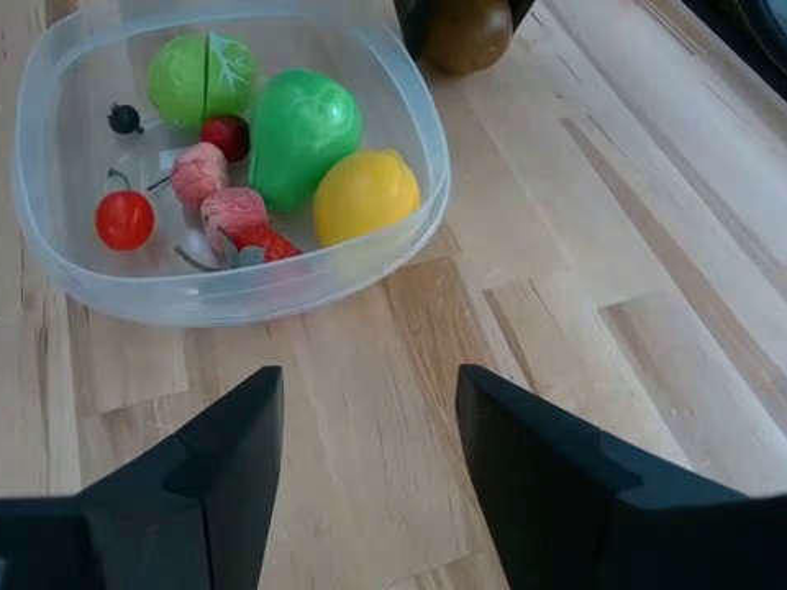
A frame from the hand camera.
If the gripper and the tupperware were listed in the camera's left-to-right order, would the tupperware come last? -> no
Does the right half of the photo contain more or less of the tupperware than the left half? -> less
